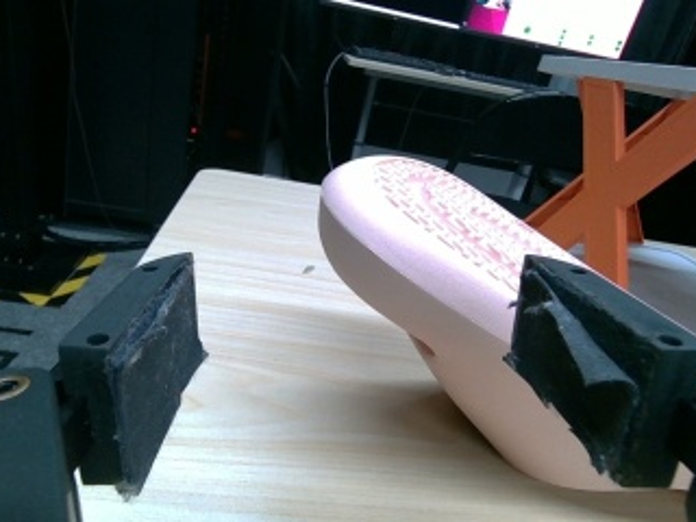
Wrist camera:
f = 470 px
The range from the camera to the slipper located at column 444, row 249 is 151 mm.
The range from the camera to point column 496, row 333 is 147 mm.
The range from the camera to point column 162, row 470 is 164 mm.
The range from the camera to point column 373, row 35 is 2054 mm.
The range from the camera to point column 423, row 46 is 2125 mm.
The range from the camera to point column 636, row 460 is 71 mm.
Point column 620, row 103 appears at a camera distance of 335 mm.
Point column 1, row 55 is at a depth of 1041 mm.
